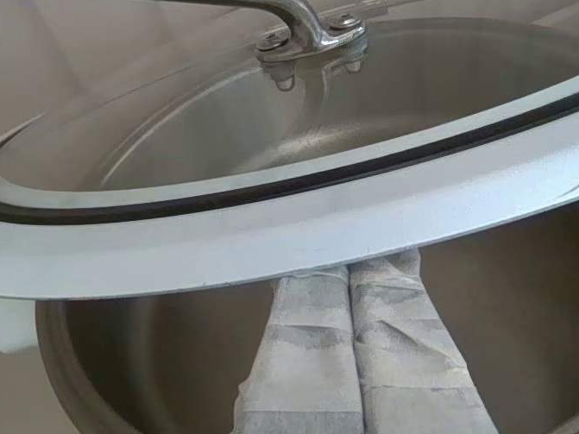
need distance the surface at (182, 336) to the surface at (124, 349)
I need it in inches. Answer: approx. 1.5 in
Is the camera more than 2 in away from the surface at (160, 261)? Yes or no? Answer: yes
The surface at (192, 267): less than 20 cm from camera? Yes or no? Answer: yes
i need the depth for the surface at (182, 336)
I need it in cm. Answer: approx. 32.7 cm
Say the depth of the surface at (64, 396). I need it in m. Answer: approx. 0.231 m
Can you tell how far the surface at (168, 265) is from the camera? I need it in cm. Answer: approx. 12.3 cm
